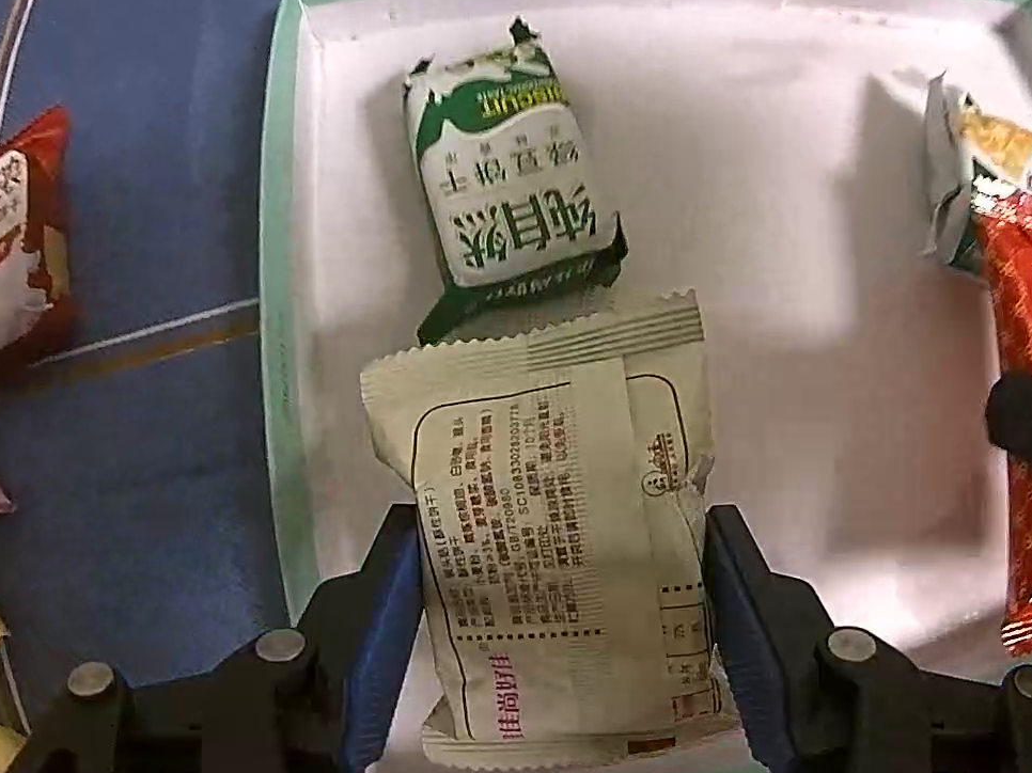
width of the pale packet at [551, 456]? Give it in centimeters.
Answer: 4.6 cm or so.
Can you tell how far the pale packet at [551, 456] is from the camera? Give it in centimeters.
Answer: Approximately 10.3 cm.
